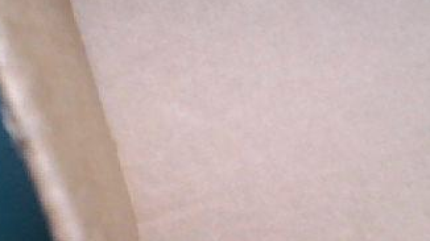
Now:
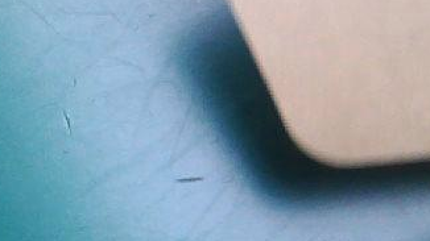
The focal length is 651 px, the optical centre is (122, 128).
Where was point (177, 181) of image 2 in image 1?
out of view
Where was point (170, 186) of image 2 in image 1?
out of view
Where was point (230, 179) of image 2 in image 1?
out of view
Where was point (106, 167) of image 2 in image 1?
out of view
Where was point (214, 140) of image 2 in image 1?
out of view
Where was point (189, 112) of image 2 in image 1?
out of view
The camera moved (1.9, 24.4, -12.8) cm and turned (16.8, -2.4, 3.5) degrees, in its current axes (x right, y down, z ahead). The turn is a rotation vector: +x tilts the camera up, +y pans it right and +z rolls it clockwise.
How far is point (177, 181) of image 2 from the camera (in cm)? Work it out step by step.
Same point in image 1: out of view, so can't triangulate
Estimated depth ~ 23.1 cm
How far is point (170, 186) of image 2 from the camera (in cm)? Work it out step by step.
Same point in image 1: out of view, so can't triangulate
Estimated depth ~ 23.1 cm
